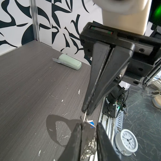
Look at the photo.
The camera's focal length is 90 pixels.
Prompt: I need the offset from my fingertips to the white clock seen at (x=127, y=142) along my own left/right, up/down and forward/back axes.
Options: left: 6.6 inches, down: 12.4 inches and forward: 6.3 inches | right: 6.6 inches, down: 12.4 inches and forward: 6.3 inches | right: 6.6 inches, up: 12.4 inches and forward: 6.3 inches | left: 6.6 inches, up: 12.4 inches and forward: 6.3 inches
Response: right: 6.6 inches, down: 12.4 inches and forward: 6.3 inches

